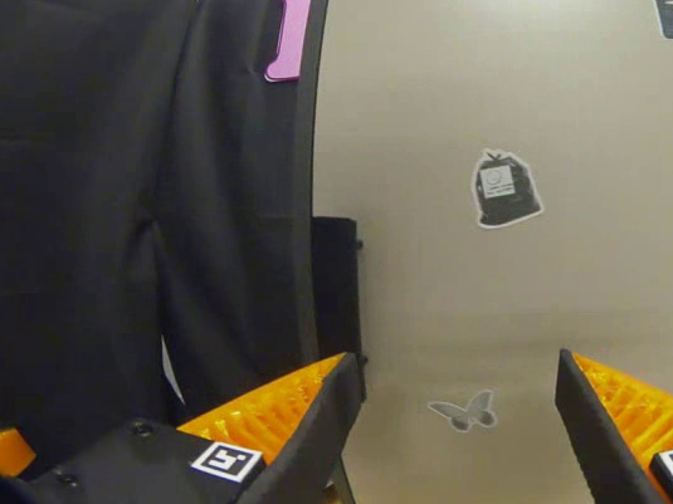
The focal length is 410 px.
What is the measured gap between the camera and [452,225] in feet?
0.81

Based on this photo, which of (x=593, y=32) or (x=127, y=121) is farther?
(x=127, y=121)

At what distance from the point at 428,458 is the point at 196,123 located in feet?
3.44

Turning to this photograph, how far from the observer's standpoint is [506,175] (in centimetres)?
22.3

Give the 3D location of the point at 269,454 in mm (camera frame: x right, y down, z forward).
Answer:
(-22, 60, 93)

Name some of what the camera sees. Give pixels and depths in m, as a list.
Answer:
- door (564, 208): 0.209 m
- handle (336, 283): 0.256 m

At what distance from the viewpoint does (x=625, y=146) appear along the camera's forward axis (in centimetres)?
18.3

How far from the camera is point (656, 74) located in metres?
0.16

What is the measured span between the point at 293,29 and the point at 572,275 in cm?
107.7

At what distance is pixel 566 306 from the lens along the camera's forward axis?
0.22 metres

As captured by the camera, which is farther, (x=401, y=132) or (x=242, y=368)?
(x=242, y=368)

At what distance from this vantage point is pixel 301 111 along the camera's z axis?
0.28 m

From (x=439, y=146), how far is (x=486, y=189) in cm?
4.3

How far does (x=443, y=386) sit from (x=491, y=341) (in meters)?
0.06

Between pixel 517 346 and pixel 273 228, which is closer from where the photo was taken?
pixel 517 346

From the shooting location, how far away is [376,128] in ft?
0.85

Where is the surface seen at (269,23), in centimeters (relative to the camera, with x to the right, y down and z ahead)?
(-24.4, -71.5, 98.1)

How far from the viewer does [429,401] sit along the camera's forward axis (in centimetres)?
27.9
